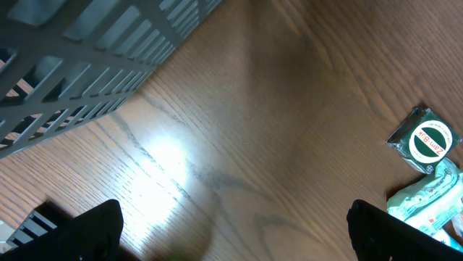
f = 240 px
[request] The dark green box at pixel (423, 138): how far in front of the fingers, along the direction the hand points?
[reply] About 19.2 centimetres, forward only.
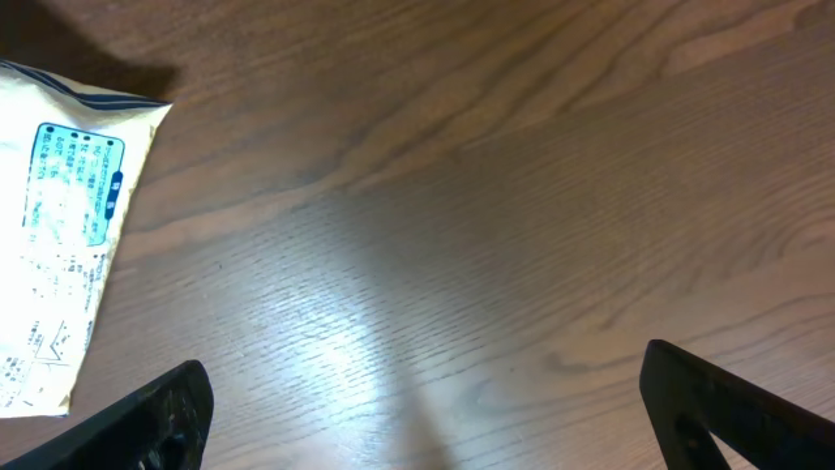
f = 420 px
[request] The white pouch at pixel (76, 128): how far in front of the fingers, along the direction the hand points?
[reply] About 12.5 centimetres, forward only.
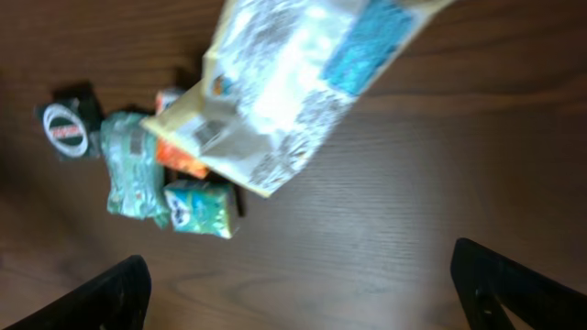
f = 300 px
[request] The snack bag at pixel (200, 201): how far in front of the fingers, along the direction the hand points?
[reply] About 17.5 centimetres, forward only.
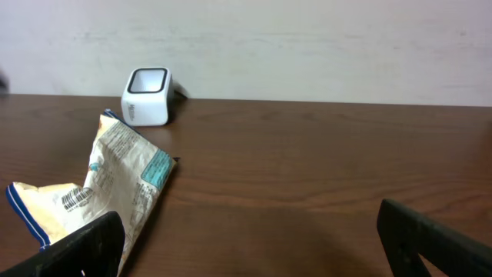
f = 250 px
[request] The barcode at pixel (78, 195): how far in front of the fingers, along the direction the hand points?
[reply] About 9.7 centimetres, forward only.
